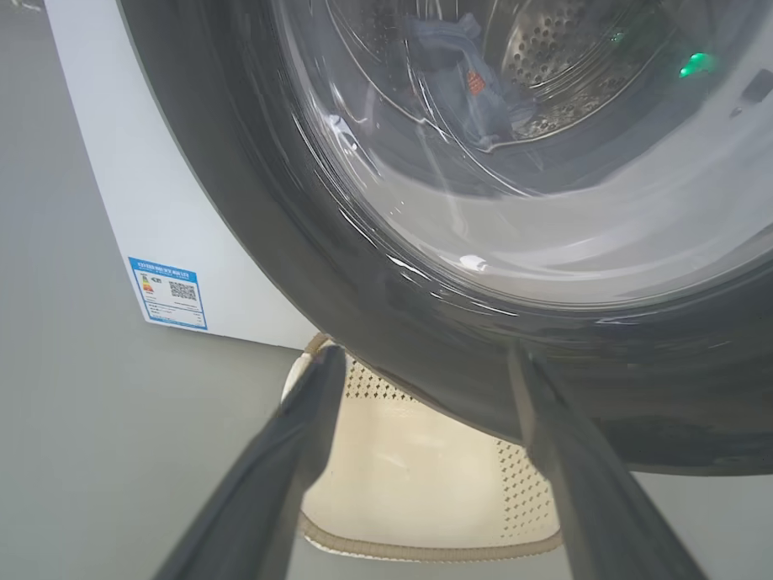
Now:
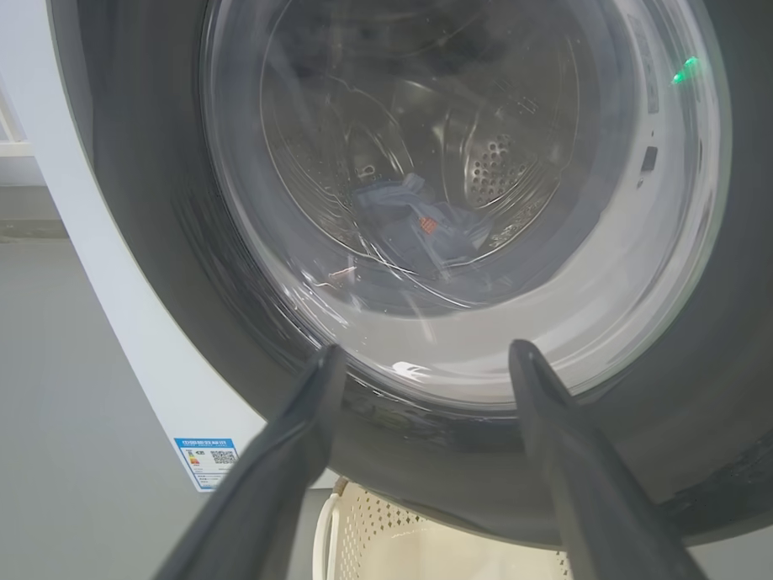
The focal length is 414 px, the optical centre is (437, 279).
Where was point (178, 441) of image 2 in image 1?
[133, 261]
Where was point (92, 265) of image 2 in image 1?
[56, 11]
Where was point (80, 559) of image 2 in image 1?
[8, 366]
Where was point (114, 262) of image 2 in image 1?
[88, 14]
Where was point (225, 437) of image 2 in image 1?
[190, 270]
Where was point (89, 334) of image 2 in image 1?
[21, 124]
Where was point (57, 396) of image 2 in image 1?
out of view
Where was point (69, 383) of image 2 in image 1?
out of view
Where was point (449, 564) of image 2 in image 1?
[400, 430]
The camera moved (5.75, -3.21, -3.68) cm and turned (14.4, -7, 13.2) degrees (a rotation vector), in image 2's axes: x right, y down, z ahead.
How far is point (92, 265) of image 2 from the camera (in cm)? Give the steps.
Match in image 1: (56, 11)
Lens distortion: too large to triangulate
Depth by eye: about 33.0 cm
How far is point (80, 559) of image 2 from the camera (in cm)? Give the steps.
Match in image 1: (8, 366)
Lens distortion: too large to triangulate
Depth by eye: about 46.5 cm
